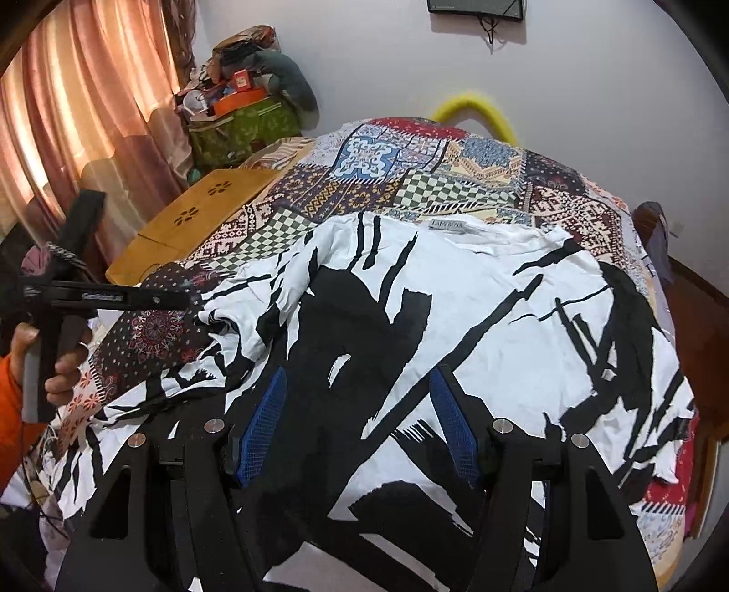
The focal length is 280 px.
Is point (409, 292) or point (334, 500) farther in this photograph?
point (409, 292)

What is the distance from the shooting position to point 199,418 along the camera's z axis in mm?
184

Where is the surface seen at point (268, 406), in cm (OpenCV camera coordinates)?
(-3.0, 3.6, 8.8)

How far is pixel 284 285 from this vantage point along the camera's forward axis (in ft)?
0.875

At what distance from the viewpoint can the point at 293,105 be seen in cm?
129.9

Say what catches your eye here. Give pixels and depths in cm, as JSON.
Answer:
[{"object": "shirt", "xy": [455, 319], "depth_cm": 21.8}]

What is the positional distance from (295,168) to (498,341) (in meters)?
0.566

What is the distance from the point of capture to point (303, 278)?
0.273m

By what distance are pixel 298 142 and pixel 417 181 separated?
653 mm

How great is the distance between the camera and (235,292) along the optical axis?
0.987 ft

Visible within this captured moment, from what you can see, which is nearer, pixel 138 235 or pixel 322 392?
pixel 322 392

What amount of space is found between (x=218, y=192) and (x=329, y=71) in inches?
41.55

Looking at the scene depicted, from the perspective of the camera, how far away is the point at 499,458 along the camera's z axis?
0.197ft

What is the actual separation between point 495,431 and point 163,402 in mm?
251

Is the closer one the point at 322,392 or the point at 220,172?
the point at 322,392

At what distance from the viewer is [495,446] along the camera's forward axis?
0.213 ft

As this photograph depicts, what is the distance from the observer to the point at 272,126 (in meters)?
1.277

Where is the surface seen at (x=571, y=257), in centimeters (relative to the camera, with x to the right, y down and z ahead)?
(22.5, -4.7, 22.8)
